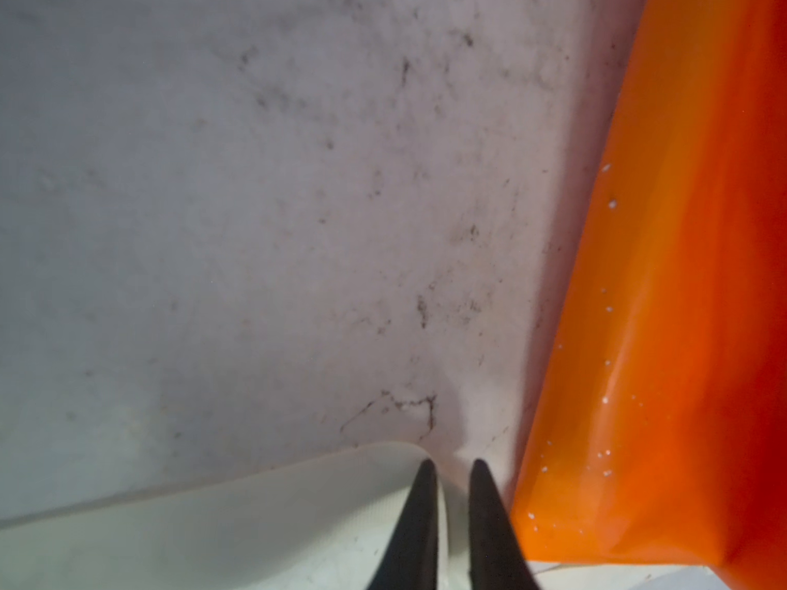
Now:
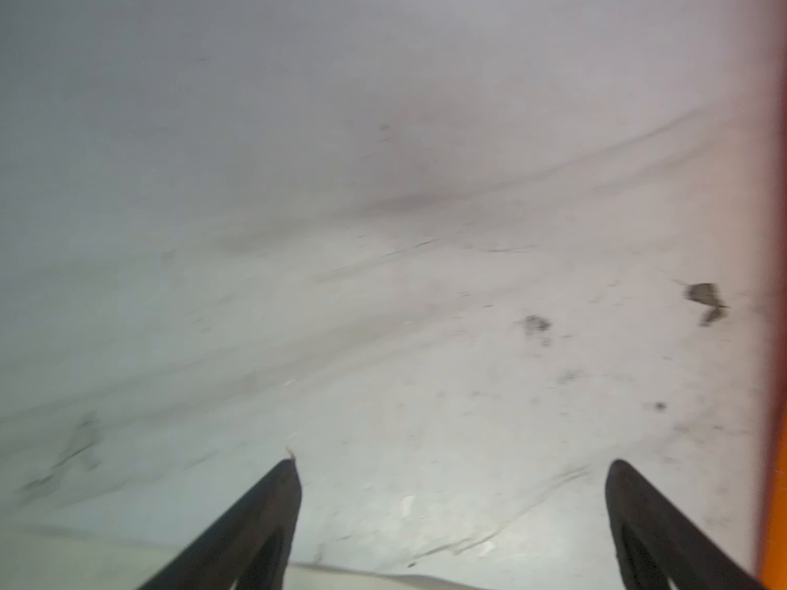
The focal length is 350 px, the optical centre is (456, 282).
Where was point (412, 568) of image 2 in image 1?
out of view
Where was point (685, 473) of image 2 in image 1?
[352, 174]
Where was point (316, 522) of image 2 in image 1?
out of view
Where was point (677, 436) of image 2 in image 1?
[317, 34]
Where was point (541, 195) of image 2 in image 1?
out of view
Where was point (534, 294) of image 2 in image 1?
out of view
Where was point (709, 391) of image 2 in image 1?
out of view
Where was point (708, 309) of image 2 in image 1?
out of view
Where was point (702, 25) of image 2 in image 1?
out of view
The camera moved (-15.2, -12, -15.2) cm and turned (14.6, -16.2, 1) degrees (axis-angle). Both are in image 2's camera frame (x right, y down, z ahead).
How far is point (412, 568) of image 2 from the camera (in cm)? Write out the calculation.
Same point in image 1: out of view, so can't triangulate
Depth by eye ≈ 20.1 cm
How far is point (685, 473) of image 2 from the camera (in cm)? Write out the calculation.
Same point in image 1: (352, 174)
Lens distortion: small, but non-square pixels can throw off triangulation
Depth by eye ≈ 23.2 cm
